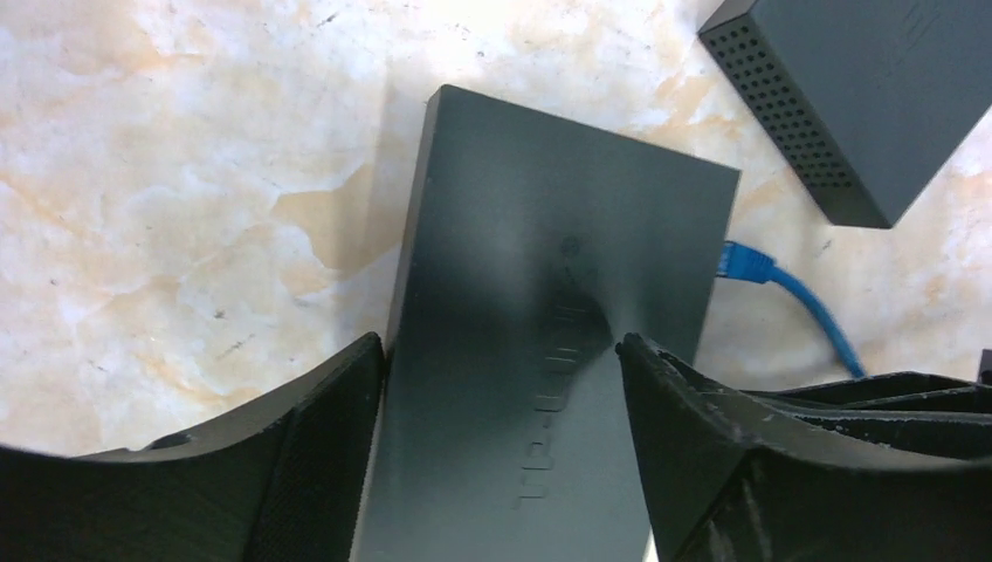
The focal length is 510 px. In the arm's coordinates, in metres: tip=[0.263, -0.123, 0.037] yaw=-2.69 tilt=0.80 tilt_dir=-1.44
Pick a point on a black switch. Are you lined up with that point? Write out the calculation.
Black switch: at (527, 293)
Going straight down, the gripper lands at: (504, 346)
Gap right in the image ≈ 0.006 m
Gap up in the image ≈ 0.016 m
Image right, in the arm's axes = (cos(yaw), sin(yaw)) = (cos(-2.69), sin(-2.69)) = (-0.900, -0.436)
Image up, in the arm's axes = (-sin(yaw), cos(yaw)) = (0.436, -0.900)
Move = gap right × image right + gap up × image up = 0.006 × (-0.900, -0.436) + 0.016 × (0.436, -0.900) = (0.002, -0.017) m
Target = tip + move = (0.263, -0.123) + (0.002, -0.017) = (0.265, -0.140) m
Length of the move = √(0.002² + (-0.017)²) = 0.017 m
Lined up (within 0.02 m)? 0.017 < 0.02, so yes
